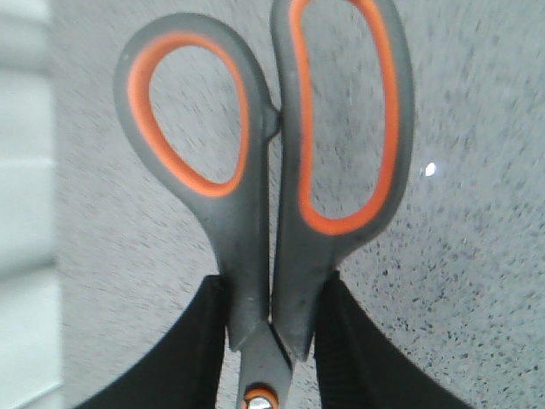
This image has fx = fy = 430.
point (478, 260) camera depth: 23 cm.
point (242, 156) depth (from camera): 11 cm.
point (151, 288) camera distance: 33 cm.
less depth (point (163, 380) vs point (106, 11)): Point (163, 380).
estimated depth of point (226, 378): 31 cm.
point (478, 260) ↔ point (242, 156) distance: 18 cm.
point (10, 198) depth: 33 cm.
